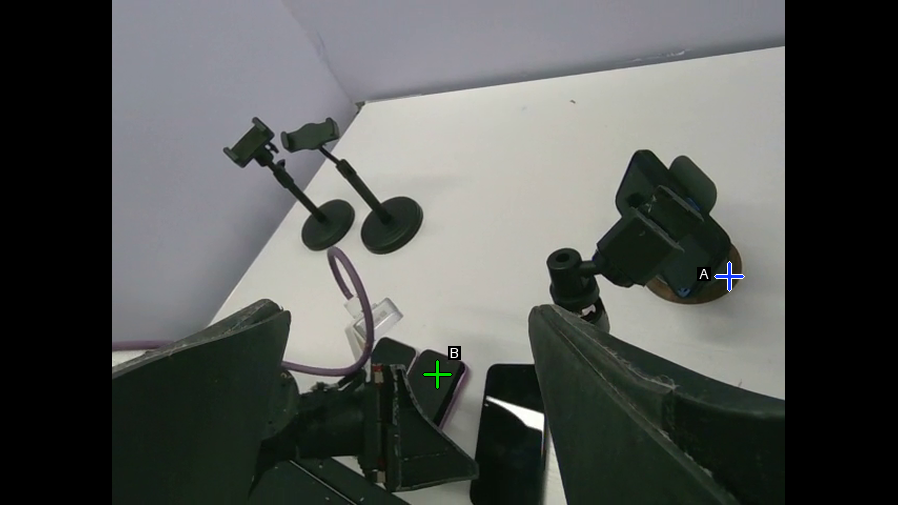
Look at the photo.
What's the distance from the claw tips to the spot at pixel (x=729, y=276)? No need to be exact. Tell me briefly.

My estimate: 437 mm.

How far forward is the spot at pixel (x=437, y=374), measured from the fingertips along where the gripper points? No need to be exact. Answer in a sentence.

I'd say 153 mm.

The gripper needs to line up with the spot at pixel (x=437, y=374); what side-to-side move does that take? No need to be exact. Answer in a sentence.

It's 29 mm to the right.

